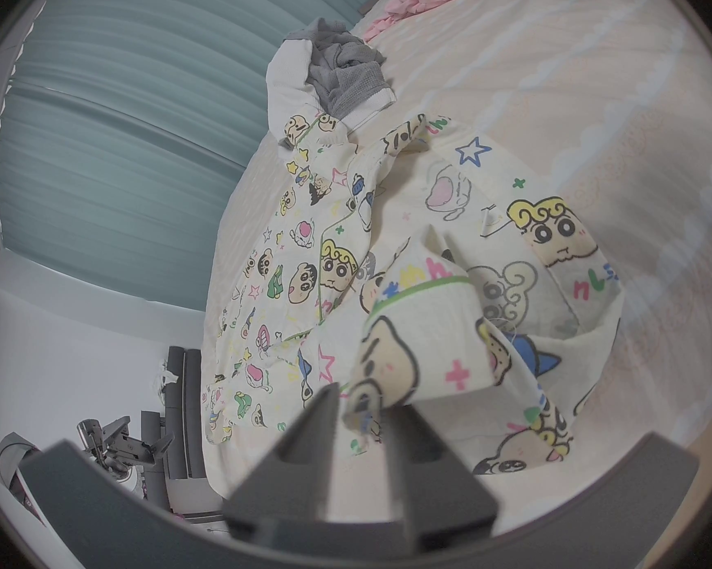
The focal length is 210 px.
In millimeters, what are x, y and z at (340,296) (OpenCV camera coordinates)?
(-13, 10, 182)

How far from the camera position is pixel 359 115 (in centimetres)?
23.9

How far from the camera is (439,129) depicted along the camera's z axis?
13.0cm

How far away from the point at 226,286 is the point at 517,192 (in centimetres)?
65.9

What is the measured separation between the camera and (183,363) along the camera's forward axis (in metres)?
1.594

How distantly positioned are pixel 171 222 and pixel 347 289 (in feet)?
6.072

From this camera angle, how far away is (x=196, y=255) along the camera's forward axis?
1576 mm

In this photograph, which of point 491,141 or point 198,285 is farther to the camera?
point 198,285

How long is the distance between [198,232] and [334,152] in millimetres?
1782

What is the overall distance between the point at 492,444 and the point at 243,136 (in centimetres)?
162.4

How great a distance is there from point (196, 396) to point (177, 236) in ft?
4.600

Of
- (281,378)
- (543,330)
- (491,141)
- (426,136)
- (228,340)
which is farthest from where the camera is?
(228,340)

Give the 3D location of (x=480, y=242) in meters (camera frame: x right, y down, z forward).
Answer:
(0.071, -0.023, 0.108)

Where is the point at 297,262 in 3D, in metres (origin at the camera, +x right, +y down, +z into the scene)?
(-0.073, -0.027, 0.255)

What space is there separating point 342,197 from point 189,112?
1475mm

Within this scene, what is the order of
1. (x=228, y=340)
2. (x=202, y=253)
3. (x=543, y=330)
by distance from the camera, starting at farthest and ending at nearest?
(x=202, y=253), (x=228, y=340), (x=543, y=330)

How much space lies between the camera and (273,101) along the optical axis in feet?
0.995

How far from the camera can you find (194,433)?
1.278m

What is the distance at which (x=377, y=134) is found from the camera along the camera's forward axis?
0.696 ft

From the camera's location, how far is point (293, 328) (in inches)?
8.61

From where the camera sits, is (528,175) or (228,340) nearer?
(528,175)

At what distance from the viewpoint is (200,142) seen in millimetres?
973

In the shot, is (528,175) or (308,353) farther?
(308,353)
